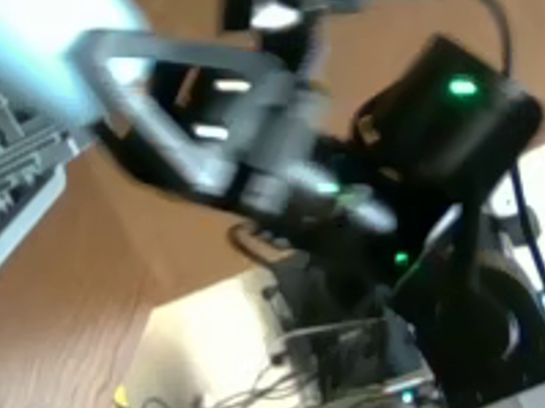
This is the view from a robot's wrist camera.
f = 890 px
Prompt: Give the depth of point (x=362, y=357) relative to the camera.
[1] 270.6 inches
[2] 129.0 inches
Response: 2

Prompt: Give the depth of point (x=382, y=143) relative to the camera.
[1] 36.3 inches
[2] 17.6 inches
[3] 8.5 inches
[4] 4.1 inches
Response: 2

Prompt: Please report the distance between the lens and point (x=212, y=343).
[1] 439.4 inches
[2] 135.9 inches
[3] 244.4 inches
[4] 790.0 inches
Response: 2

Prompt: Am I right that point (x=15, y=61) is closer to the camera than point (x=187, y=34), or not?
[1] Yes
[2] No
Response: 1

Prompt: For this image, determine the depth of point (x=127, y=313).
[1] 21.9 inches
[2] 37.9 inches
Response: 2

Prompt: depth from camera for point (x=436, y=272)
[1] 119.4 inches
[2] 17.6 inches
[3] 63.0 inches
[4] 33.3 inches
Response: 2

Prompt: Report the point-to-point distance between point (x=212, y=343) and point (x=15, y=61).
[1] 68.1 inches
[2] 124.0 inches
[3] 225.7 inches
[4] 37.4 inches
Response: 2

